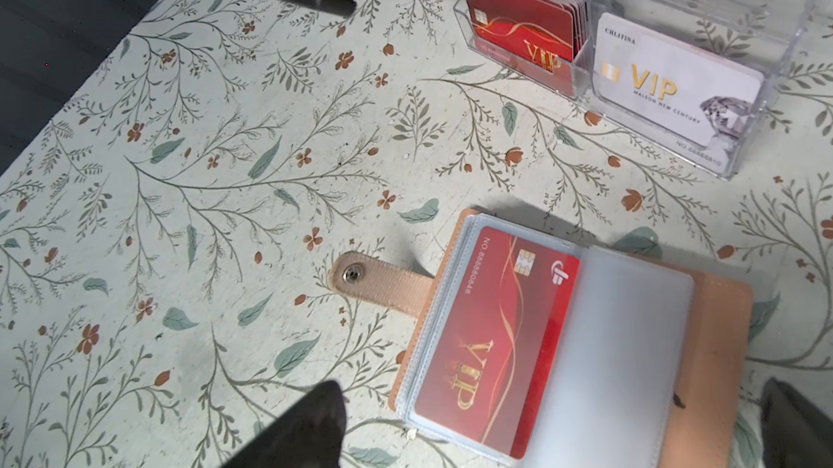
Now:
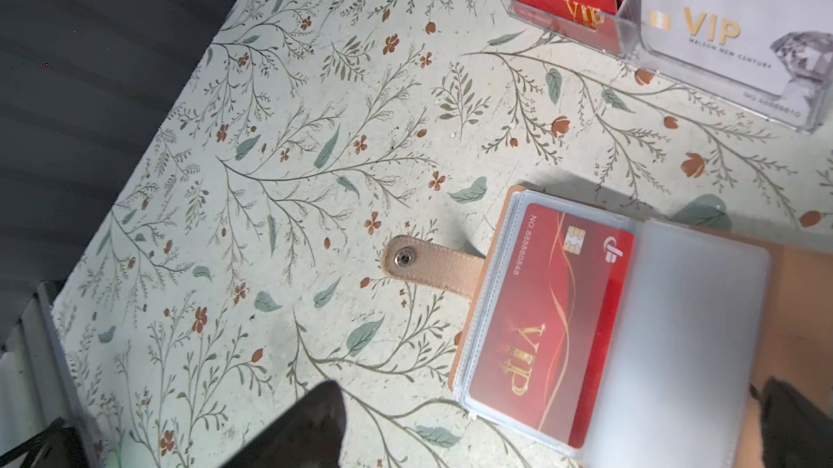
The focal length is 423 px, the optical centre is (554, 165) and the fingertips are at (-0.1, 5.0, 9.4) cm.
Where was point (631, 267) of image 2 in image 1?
[576, 289]
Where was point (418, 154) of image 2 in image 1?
[368, 172]
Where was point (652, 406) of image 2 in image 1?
[592, 415]
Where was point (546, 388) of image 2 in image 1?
[491, 403]
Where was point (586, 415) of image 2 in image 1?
[528, 427]
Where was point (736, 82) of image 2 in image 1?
[671, 132]
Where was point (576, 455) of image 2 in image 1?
[517, 466]
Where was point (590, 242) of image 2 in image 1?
[539, 265]
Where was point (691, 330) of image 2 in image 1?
[627, 345]
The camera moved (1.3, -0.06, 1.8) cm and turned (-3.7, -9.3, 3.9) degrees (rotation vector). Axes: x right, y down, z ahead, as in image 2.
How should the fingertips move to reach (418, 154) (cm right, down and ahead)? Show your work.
Same point in image 1: (368, 172)
Lens distortion: small
Without the rotation = (368, 172) rotated by (3.7, 9.3, -3.9) degrees = (445, 155)
Disparity in x = 445 − 418 = 27 px
Pixels from centre = 445 − 554 = -109 px
Depth = (focal length × move right − pixels from centre × move ahead) ÷ disparity = (423 × 1.3 − (-109) × 1.8) ÷ 27 = (549.9 − (-196.2)) ÷ 27 = 746.1 ÷ 27 = 27.6 cm
Right of the camera = (x − centre x) × depth ÷ focal length = (418 − 554) × 27.6 ÷ 423 = -8.9 cm
Down from the camera = (y − centre y) × depth ÷ focal length = (154 − 165) × 27.6 ÷ 423 = -0.7 cm
Offset = (right, down, depth) − fingertips = (-8.9, -0.7, 27.6) − (-0.1, 5.0, 9.4) = (-8.8, -5.7, 18.2) cm
If I closed now, would that point be between the fingertips? no
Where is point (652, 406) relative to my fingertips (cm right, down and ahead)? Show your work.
Same point in image 1: (592, 415)
Lens distortion: small
Without the rotation = (592, 415) rotated by (3.7, 9.3, -3.9) degrees = (676, 381)
Disparity in y = 381 − 406 = -25 px
Pixels from centre = 381 − 165 = 216 px
Depth = (focal length × move down − pixels from centre × move ahead) ÷ disparity = (423 × (-0.06) − 216 × 1.8) ÷ (-25) = (-25.38 − 388.8) ÷ (-25) = -414.18 ÷ (-25) = 16.6 cm
Right of the camera ≈ 3.9 cm
Down from the camera ≈ 8.9 cm
Offset = (right, down, depth) − fingertips = (3.9, 8.9, 16.6) − (-0.1, 5.0, 9.4) = (4.0, 3.9, 7.2) cm
If I closed now, would that point be between the fingertips? no
